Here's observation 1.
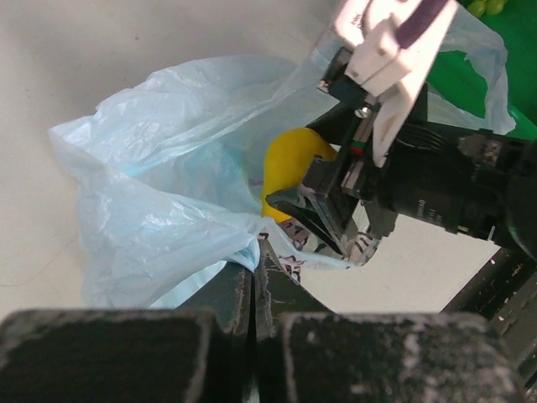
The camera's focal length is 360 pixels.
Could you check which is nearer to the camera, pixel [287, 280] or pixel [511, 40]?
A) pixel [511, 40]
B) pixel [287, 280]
B
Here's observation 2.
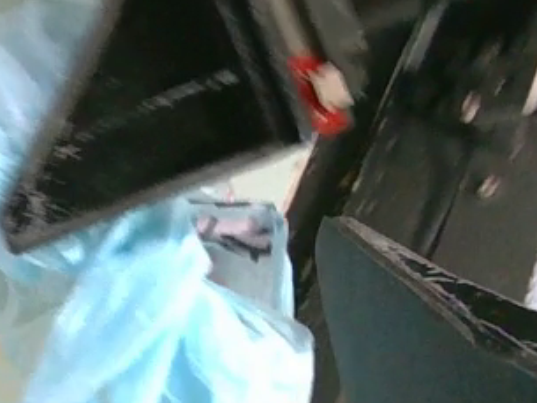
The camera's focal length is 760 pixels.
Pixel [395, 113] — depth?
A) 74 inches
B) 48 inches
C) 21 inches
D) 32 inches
C
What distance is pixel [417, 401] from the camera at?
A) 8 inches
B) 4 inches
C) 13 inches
B
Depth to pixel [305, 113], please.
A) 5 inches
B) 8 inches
B
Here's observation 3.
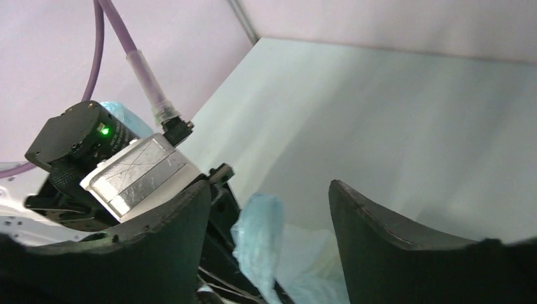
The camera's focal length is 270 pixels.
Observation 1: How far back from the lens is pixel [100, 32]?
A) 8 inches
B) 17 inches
B
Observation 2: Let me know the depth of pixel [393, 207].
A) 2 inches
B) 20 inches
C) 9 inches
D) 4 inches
B
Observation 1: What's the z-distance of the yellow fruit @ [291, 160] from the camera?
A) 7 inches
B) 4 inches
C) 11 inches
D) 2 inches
C
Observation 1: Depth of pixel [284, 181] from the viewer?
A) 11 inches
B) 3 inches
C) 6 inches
A
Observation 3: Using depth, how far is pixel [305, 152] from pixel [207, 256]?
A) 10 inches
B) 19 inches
B
